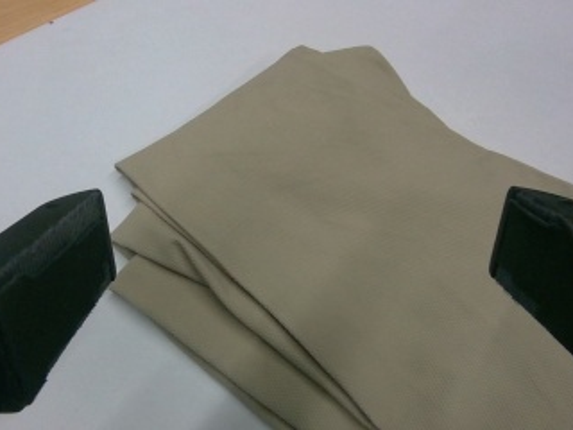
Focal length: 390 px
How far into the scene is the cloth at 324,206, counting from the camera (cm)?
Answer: 18.1
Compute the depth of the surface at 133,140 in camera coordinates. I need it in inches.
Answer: 8.4
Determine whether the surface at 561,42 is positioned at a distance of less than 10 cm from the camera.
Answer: No.
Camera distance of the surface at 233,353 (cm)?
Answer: 15.3
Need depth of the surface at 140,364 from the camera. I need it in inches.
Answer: 6.0
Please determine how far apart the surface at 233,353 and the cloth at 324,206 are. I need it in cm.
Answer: 7.6
